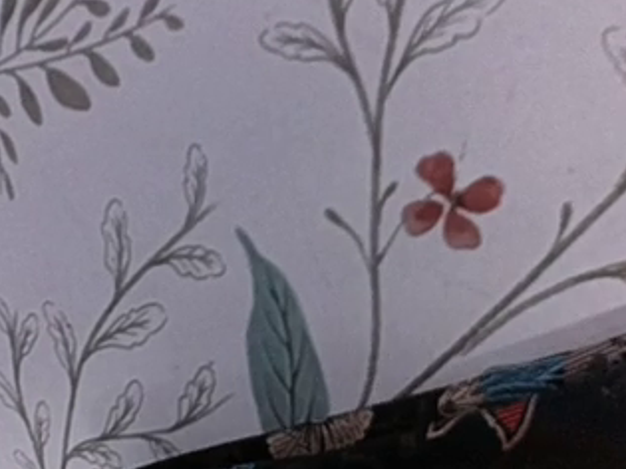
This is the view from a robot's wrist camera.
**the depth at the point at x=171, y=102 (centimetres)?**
approximately 11.2 centimetres

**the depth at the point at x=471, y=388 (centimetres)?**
approximately 8.9 centimetres

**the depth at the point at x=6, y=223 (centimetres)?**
approximately 13.0 centimetres

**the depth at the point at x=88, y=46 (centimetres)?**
approximately 11.9 centimetres

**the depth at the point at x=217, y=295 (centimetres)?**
approximately 11.0 centimetres

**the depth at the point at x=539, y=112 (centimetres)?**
approximately 8.9 centimetres

